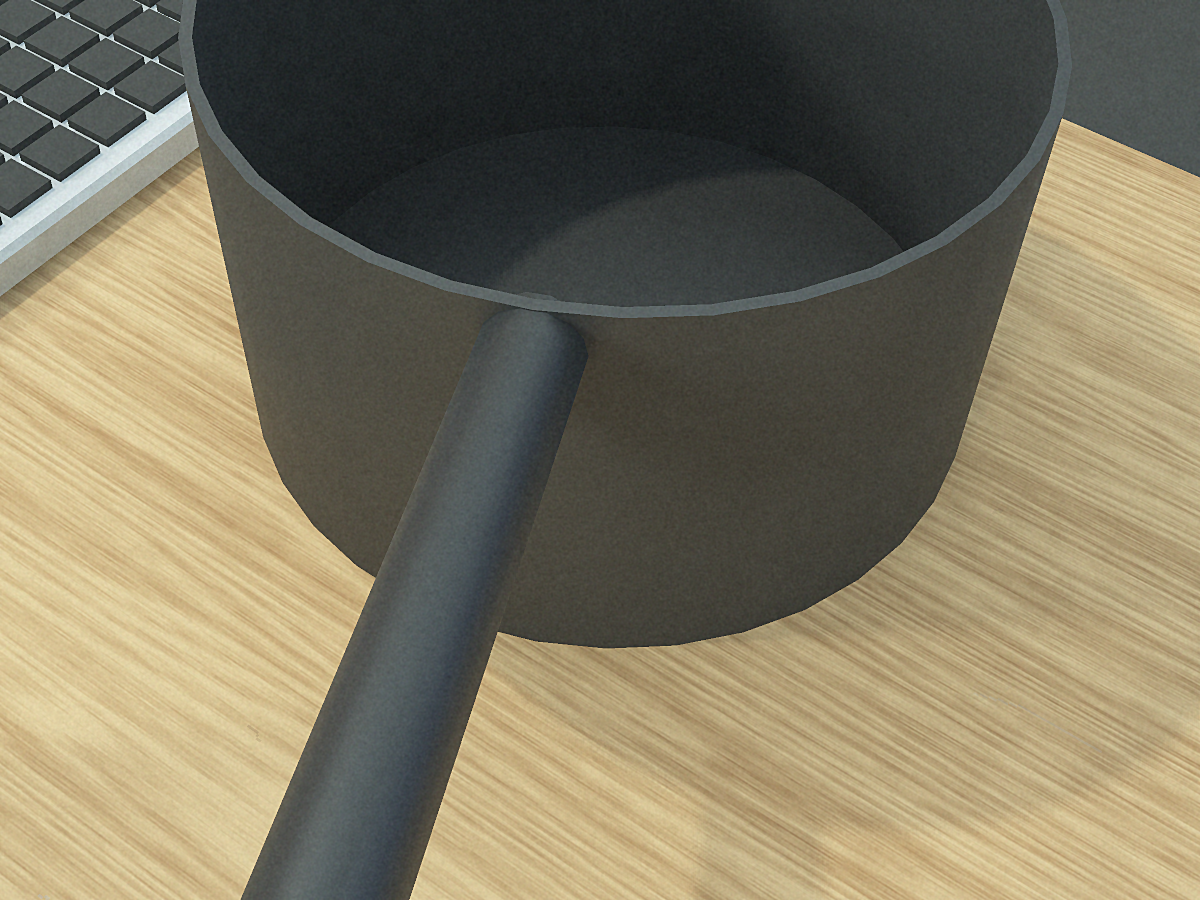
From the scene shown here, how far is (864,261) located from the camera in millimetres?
512

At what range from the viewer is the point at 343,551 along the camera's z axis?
1.454ft

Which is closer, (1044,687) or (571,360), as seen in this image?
(571,360)

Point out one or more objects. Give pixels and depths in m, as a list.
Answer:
- pot [674, 406]: 0.360 m

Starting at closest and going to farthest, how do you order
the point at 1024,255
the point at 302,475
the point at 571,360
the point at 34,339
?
1. the point at 571,360
2. the point at 302,475
3. the point at 34,339
4. the point at 1024,255

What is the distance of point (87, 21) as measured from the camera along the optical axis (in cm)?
55.7

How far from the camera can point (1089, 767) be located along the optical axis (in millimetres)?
410

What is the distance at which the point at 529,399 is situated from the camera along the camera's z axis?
0.32m

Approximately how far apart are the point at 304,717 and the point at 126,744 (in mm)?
40

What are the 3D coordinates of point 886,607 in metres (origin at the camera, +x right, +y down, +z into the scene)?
(0.070, 0.039, 0.438)

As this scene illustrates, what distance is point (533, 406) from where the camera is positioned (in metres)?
0.32

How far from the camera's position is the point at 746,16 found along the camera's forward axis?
0.51 m

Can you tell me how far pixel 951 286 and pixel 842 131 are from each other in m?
0.16

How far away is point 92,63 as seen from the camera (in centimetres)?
54.2

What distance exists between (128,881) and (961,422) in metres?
0.23

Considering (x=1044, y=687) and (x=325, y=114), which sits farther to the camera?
(x=325, y=114)

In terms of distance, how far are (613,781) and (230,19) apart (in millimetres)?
203

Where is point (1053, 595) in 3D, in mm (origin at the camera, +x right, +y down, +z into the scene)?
(112, 36, 441)
